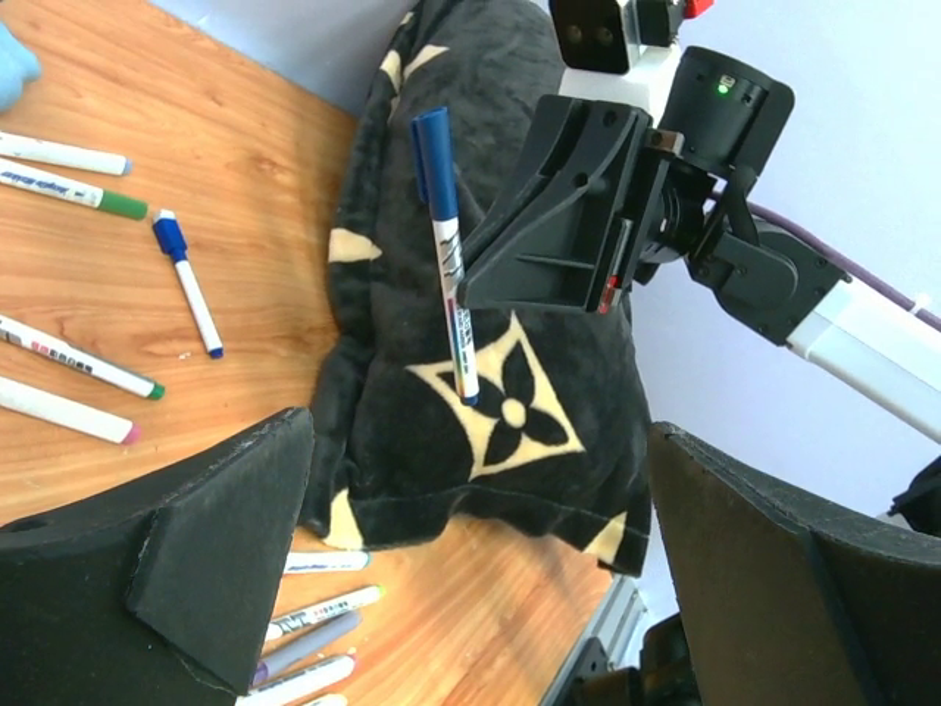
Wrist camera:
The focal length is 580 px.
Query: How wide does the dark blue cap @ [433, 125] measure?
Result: 14 mm.
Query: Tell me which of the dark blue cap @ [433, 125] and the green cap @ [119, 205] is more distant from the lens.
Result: The green cap.
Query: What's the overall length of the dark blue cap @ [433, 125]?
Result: 40 mm.
